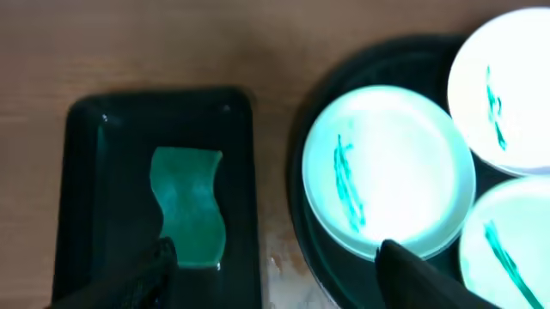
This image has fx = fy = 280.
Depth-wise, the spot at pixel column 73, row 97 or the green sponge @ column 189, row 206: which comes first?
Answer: The green sponge @ column 189, row 206 is closer to the camera.
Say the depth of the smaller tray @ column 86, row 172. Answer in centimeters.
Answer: Looks like 29.7 cm.
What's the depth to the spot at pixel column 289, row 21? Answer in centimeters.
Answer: That's 35.4 cm.
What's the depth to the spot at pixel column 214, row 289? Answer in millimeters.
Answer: The depth is 288 mm.
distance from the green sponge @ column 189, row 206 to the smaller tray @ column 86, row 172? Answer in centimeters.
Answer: About 12.4 cm apart.
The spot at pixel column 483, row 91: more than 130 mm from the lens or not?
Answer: yes
